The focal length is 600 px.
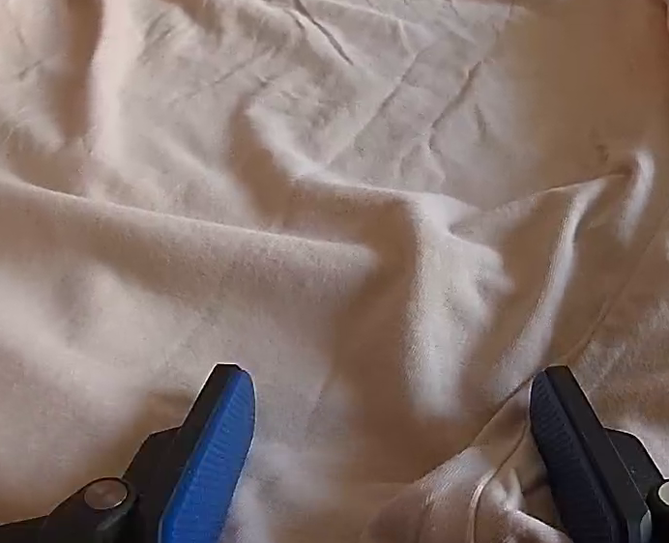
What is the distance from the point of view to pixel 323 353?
0.453ft

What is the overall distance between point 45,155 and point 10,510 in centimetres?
13.2

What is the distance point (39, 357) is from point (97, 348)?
0.015 metres

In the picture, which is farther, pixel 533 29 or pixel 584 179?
pixel 533 29

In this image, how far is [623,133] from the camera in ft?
0.575

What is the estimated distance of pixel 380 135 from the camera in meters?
0.194

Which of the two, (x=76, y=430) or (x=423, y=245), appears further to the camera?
(x=423, y=245)

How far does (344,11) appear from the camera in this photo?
24.9 cm

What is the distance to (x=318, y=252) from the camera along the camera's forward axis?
6.02 inches

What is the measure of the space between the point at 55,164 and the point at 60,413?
104 mm

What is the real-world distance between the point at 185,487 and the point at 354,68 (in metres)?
0.179

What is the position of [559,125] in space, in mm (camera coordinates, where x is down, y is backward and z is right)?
(-49, -188, 76)

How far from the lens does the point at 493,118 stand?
19.5 cm

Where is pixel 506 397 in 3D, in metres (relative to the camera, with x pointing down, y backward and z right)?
(0.027, -0.121, 0.036)

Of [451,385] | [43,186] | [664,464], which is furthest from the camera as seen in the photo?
[43,186]

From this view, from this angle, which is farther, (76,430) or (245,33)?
(245,33)

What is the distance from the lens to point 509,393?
0.121 meters

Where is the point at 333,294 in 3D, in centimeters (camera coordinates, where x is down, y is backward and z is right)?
(0.6, -14.6, 0.0)

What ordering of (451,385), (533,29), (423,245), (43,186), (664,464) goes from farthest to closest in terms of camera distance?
1. (533,29)
2. (43,186)
3. (423,245)
4. (451,385)
5. (664,464)

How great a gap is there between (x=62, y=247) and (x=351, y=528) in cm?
11.3

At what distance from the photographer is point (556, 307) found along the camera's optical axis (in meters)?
0.134

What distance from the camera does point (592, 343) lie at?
4.92 inches

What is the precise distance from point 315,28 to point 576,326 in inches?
6.82
